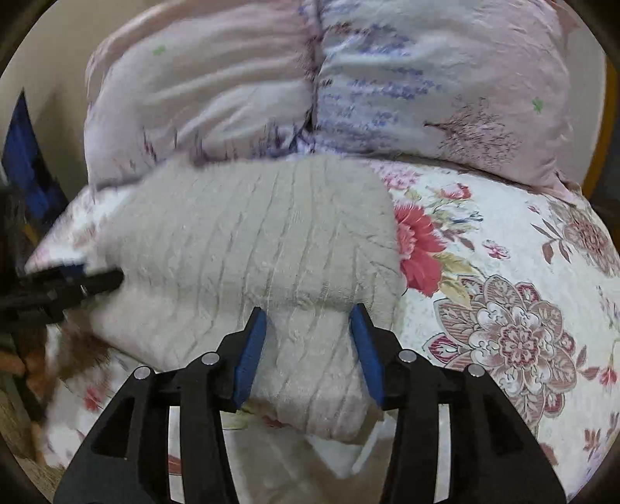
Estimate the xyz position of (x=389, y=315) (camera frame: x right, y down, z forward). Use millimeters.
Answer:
(38, 30, 108)

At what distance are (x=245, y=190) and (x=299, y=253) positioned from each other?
0.259 feet

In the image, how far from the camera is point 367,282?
116mm

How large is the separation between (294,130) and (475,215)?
242 millimetres

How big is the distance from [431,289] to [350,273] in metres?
0.077

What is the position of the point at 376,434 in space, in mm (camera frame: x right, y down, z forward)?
(34, 94, 94)

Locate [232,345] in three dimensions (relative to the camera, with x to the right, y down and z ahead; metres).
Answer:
(-0.030, 0.035, 0.083)

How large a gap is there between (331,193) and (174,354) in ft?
0.472

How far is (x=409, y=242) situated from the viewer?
0.187 meters

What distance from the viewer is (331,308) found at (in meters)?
0.112

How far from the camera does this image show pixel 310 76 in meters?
0.259

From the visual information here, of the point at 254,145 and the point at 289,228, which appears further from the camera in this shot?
the point at 254,145

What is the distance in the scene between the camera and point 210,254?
0.130m

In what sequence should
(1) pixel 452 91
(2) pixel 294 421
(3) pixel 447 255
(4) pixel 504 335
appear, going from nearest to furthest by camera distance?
(2) pixel 294 421
(4) pixel 504 335
(3) pixel 447 255
(1) pixel 452 91

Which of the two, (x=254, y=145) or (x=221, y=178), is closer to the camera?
(x=221, y=178)

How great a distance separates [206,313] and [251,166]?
5.65 inches

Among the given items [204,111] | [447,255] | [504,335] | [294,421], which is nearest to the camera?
[294,421]

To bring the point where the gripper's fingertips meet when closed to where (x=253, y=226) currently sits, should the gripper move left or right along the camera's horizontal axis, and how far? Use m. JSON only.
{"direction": "left", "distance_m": 0.036}

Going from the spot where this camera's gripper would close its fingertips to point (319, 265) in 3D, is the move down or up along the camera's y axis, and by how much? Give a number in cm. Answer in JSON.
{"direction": "up", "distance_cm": 3.0}

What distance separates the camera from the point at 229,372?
0.070 m

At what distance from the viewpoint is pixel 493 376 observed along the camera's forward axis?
0.101 metres

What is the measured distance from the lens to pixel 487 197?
0.224 meters

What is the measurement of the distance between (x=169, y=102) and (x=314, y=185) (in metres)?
0.255

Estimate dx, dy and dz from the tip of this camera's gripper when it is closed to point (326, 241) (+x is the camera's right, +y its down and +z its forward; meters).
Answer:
(0.008, -0.043, 0.005)

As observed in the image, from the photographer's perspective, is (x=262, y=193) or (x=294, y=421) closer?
(x=294, y=421)

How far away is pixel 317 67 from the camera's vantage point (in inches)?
10.01

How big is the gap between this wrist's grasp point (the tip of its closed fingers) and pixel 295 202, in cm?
7.7
